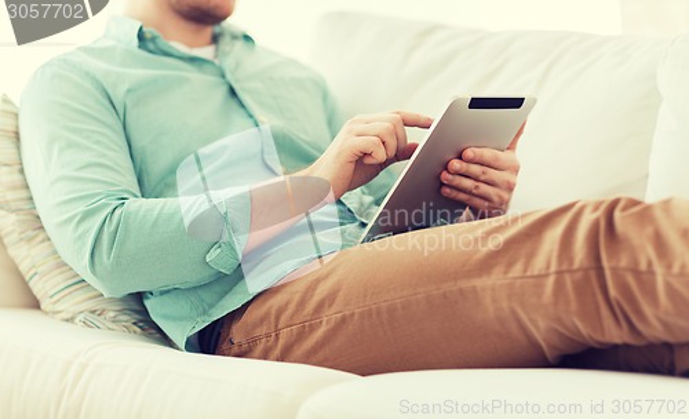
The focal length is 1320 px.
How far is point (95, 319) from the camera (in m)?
1.91
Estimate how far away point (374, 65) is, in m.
2.39
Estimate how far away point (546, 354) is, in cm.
160.9
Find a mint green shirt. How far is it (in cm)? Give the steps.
Location: (141, 150)
Opposite edges: (39, 211), (331, 95)
Size in pixels = sqrt((331 - 39)^2 + (211 - 95)^2) = 314 px
Physical size ≈ 47.0 cm
Depth = focal length * physical size / size in pixels = 1320 * 47.0 / 314 = 197.6 cm
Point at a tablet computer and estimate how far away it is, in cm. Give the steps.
Location: (436, 157)
Opposite edges: (365, 241), (514, 97)
Size in pixels = sqrt((514 - 365)^2 + (241 - 97)^2) = 207 px
Physical size ≈ 29.3 cm
Depth = focal length * physical size / size in pixels = 1320 * 29.3 / 207 = 186.8 cm
